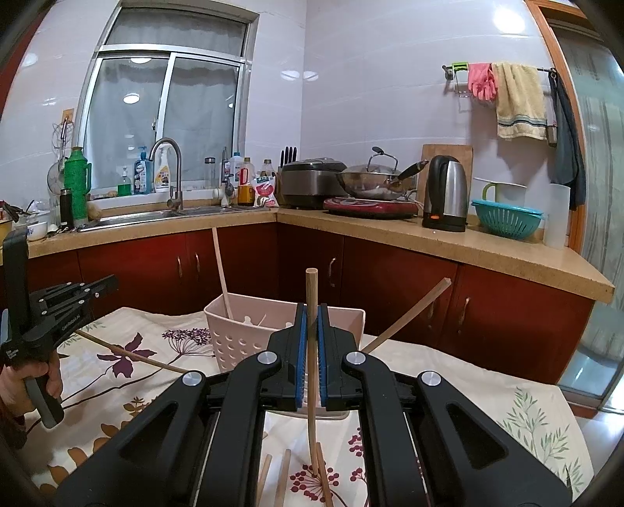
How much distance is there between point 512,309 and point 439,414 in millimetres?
529

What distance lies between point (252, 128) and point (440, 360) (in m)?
1.565

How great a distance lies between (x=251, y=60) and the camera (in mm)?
1245

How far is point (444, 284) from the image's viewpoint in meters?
0.171

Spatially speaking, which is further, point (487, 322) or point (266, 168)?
point (266, 168)

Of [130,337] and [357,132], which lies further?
[357,132]

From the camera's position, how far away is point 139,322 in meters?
0.436

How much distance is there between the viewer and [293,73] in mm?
1469

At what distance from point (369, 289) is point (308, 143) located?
128.7 cm

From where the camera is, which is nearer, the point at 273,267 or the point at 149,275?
the point at 149,275

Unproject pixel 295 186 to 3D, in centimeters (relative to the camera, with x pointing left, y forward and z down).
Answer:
(7.5, 105.6, -29.3)

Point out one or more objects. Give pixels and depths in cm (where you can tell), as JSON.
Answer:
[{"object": "wooden chopstick", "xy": [312, 296], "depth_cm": 11.1}, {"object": "cloth", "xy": [271, 484]}, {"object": "L-shaped kitchen counter", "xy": [468, 241]}, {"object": "loose chopstick", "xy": [130, 355]}]

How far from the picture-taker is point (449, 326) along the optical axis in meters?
0.503

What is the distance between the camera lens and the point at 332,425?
9.99 inches

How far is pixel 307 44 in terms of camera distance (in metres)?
1.418

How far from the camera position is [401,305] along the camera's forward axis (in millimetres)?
601

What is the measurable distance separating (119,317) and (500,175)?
139.8cm

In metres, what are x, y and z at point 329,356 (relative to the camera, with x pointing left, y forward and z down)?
(-0.006, 0.081, 0.038)
